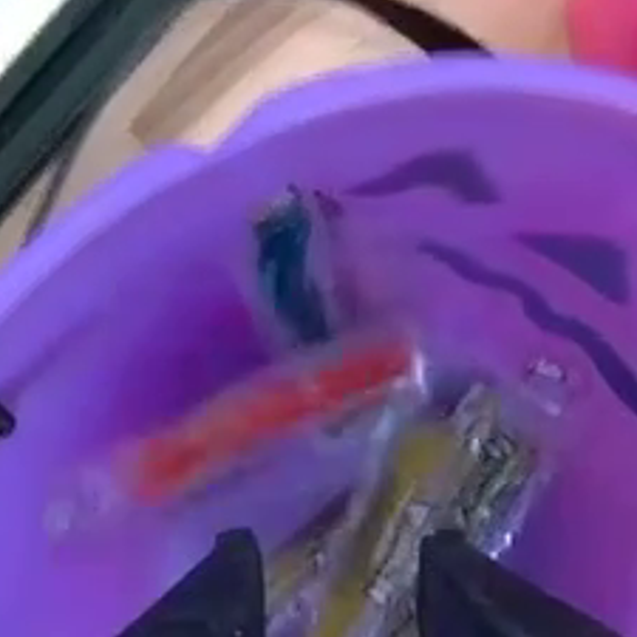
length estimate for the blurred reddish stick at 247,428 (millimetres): 83
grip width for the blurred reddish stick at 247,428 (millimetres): 17
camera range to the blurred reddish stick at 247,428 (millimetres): 233
